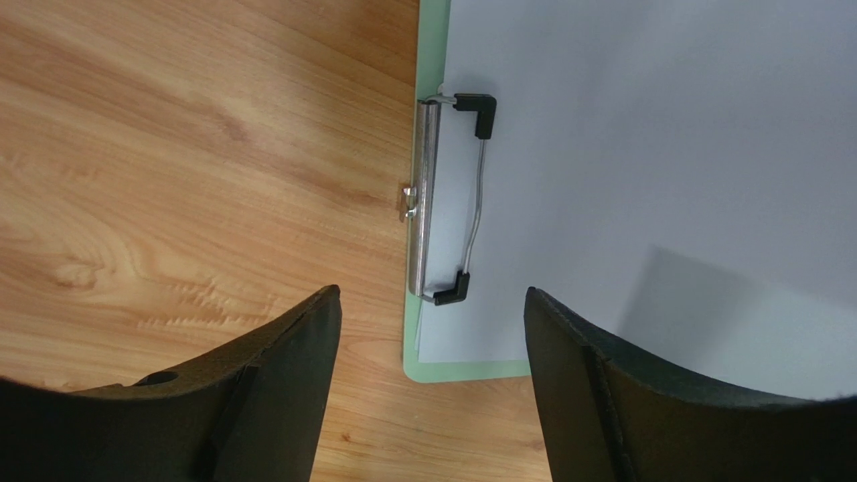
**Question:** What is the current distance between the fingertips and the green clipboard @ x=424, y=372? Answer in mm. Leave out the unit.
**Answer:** 110

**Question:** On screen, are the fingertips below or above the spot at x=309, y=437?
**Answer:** above

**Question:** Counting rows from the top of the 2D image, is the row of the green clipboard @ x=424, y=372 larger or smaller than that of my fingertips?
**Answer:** larger

